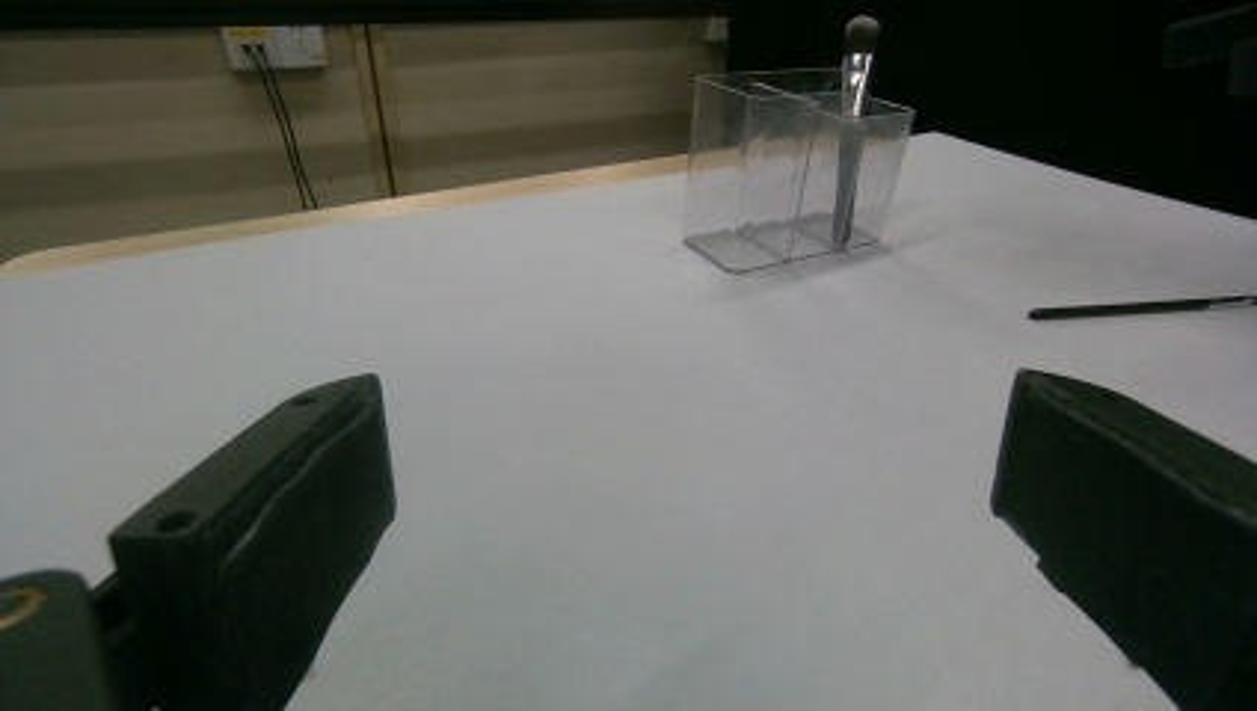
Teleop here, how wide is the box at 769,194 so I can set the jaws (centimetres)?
13.0

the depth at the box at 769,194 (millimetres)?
358

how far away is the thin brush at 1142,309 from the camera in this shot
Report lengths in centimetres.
36.0

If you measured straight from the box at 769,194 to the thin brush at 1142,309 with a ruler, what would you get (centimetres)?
22.2

